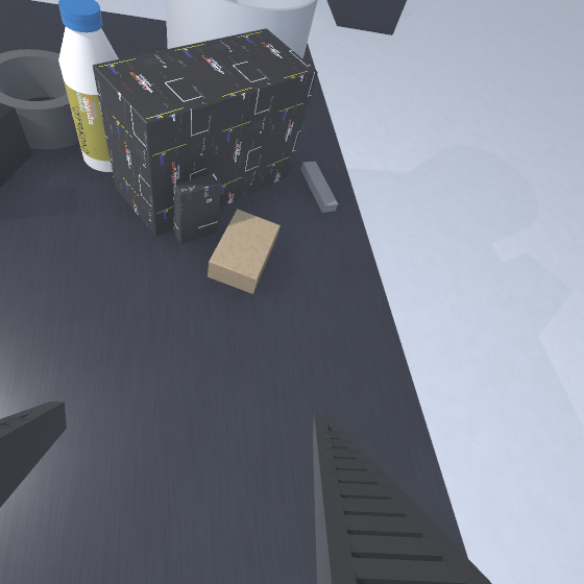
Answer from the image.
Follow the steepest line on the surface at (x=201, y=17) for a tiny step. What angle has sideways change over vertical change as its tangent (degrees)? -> 0
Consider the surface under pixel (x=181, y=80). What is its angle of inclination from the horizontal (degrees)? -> 0
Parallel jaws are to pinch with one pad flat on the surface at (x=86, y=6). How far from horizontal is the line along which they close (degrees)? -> 90
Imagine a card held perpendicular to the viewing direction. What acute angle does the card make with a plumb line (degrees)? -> 56
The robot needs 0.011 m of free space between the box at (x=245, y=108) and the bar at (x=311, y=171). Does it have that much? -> yes
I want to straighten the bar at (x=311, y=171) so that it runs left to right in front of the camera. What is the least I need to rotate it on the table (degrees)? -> 69
